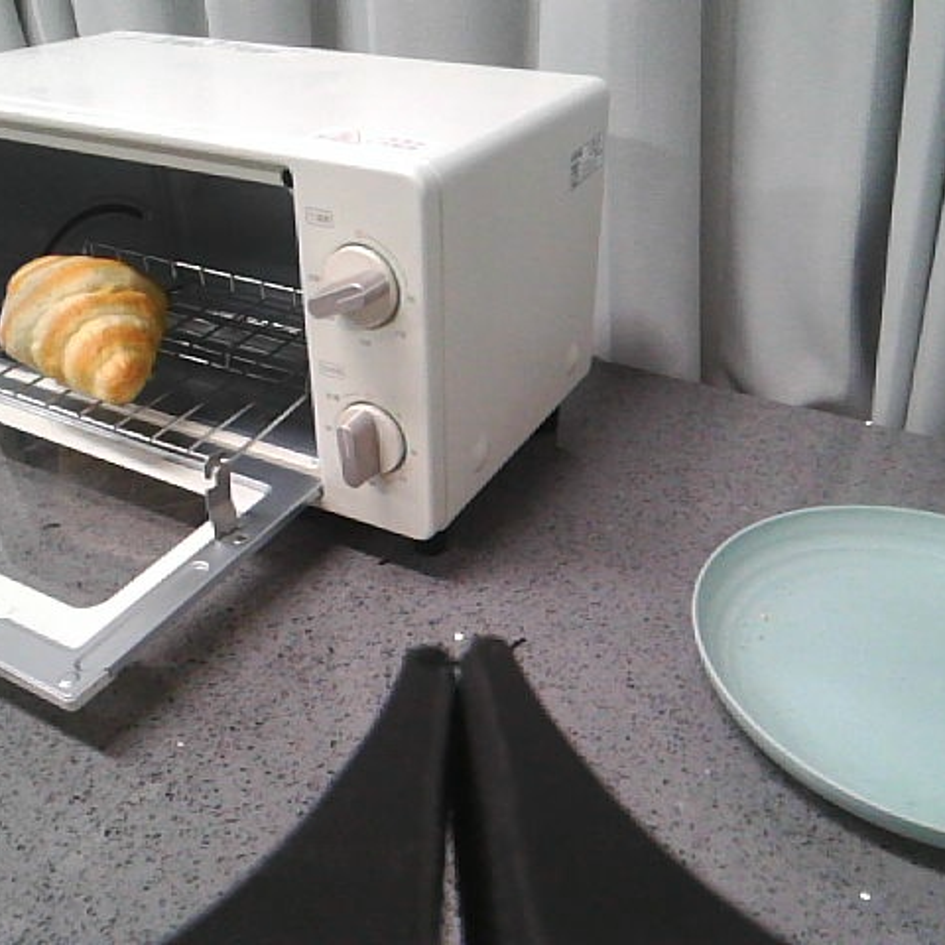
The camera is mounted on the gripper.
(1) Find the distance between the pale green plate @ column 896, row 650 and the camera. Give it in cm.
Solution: About 44.1 cm.
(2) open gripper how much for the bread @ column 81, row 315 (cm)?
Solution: About 8.2 cm.
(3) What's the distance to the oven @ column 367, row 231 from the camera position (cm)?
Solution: About 40.4 cm.
